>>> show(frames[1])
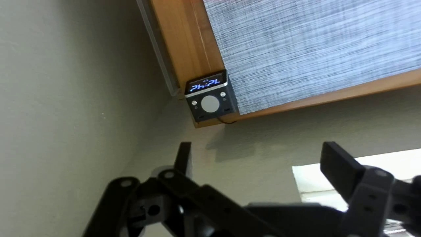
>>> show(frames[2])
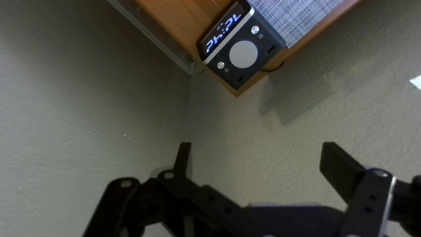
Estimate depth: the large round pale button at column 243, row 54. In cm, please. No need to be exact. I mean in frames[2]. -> 33 cm
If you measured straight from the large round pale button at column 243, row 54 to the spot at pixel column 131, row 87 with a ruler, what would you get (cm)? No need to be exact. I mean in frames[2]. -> 40 cm
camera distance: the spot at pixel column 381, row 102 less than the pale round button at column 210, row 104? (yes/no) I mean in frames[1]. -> no
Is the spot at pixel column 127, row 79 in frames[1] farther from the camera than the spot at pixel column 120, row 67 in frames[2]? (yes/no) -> yes
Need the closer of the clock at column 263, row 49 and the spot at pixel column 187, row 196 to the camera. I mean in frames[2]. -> the spot at pixel column 187, row 196
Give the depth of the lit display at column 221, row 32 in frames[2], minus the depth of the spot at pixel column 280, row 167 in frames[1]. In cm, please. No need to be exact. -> -18 cm
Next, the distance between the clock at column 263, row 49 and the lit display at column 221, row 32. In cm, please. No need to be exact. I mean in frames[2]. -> 7 cm
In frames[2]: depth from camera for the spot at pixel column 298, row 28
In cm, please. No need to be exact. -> 38 cm
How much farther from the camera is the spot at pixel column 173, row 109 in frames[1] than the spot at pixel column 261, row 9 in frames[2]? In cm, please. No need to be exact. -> 67 cm
